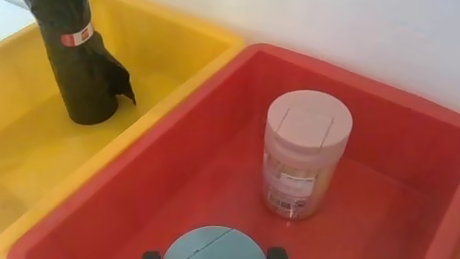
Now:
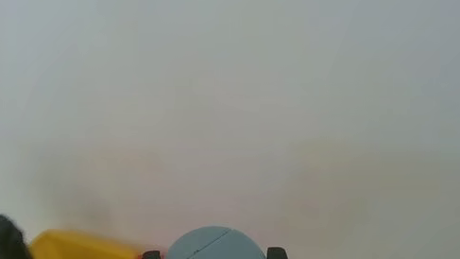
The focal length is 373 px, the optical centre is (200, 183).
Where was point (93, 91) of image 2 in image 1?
out of view
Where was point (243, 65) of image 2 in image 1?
out of view
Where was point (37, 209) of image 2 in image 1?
out of view
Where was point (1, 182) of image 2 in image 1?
out of view
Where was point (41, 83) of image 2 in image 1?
out of view
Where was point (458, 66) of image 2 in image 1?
out of view
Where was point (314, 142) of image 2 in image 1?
out of view
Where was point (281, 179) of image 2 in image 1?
out of view
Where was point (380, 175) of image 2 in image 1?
out of view
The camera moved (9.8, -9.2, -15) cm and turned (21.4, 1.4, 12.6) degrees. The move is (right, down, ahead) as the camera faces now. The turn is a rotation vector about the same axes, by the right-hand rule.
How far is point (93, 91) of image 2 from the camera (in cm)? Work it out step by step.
Match in image 1: out of view, so can't triangulate
Estimated depth ≈ 37.8 cm
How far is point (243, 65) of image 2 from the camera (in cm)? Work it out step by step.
Match in image 1: out of view, so can't triangulate
Estimated depth ≈ 29.1 cm
